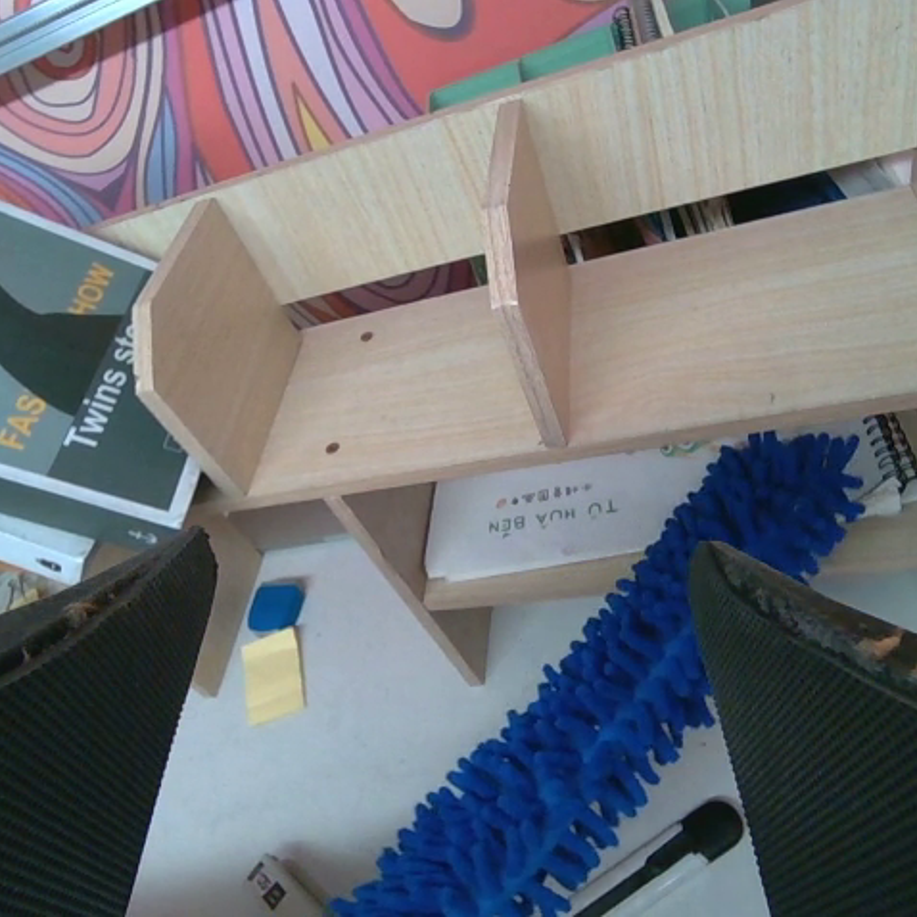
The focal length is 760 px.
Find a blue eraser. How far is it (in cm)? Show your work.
Pixel: (275, 611)
Edges: (250, 607), (300, 607)
Size in pixels = 300 - 250 = 50 px
Actual size ≈ 4.6 cm
Distance from the camera = focal length * actual size / size in pixels = 760 * 4.6 / 50 = 69.9 cm
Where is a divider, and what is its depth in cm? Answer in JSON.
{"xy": [526, 263], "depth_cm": 32.9}
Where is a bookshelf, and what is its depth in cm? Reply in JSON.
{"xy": [906, 298], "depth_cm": 34.7}
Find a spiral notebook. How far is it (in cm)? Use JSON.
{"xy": [603, 505], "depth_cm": 47.2}
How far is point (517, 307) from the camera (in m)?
0.306
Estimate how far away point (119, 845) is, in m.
0.110
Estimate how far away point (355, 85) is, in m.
0.671
